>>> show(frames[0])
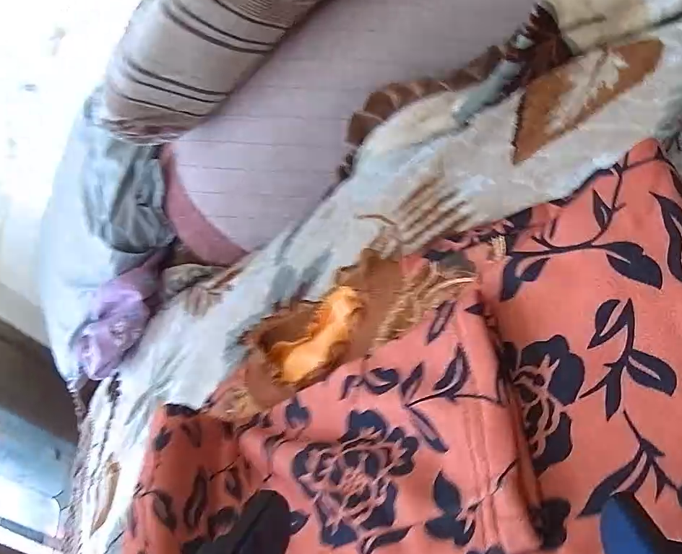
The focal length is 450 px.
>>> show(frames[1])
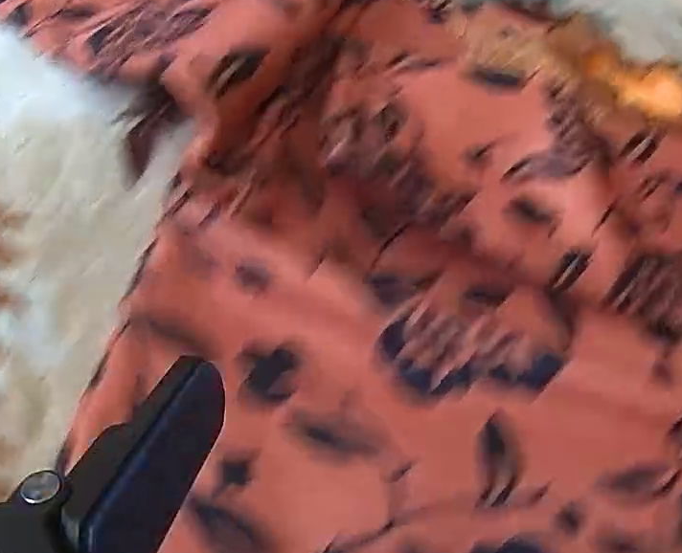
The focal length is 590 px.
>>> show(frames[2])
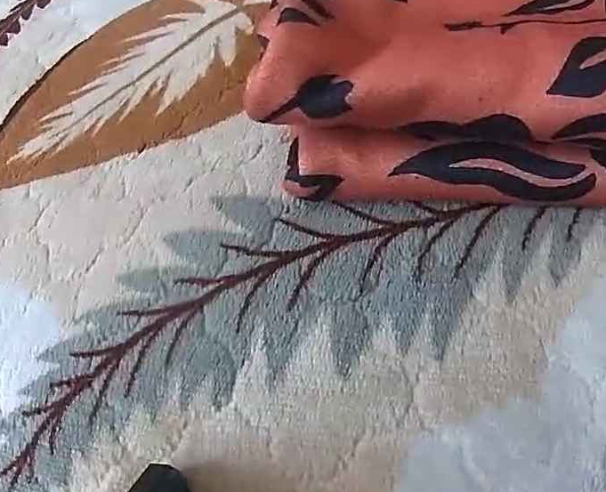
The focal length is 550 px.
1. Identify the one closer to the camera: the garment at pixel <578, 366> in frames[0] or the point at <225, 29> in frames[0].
the garment at pixel <578, 366> in frames[0]
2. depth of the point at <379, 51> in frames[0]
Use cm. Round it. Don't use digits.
forty-one centimetres
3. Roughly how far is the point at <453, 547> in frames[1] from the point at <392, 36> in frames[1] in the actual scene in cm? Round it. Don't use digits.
twenty-six centimetres
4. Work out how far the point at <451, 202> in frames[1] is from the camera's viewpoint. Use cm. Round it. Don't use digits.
twenty-four centimetres
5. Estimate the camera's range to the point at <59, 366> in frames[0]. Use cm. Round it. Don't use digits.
eighty-nine centimetres
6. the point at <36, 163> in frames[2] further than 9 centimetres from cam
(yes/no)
yes
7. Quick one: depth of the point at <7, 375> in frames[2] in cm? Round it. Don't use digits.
fourteen centimetres
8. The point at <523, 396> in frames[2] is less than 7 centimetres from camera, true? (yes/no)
no
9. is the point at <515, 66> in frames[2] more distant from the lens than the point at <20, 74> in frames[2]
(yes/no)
no
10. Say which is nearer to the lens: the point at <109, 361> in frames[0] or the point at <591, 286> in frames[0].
the point at <591, 286> in frames[0]
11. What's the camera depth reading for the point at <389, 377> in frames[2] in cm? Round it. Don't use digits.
twelve centimetres
